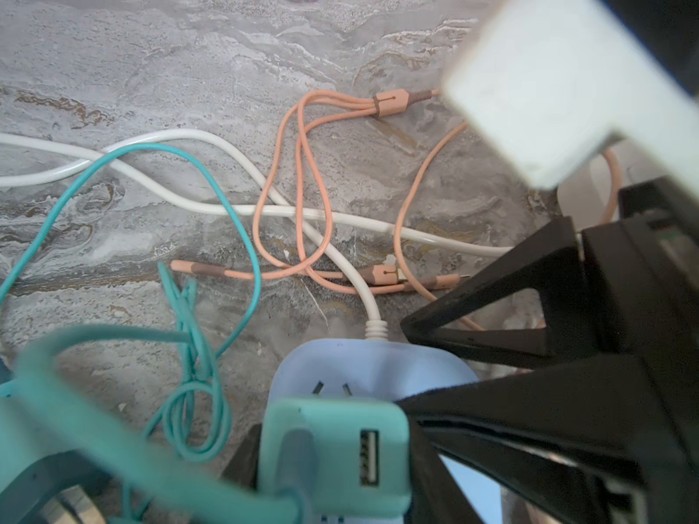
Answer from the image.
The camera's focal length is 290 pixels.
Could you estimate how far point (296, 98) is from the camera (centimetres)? 21.7 cm.
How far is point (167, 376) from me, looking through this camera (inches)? 5.8 in.
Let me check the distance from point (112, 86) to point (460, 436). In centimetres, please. 29.4 cm.
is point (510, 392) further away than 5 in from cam No.
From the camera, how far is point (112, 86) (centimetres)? 20.6 cm.
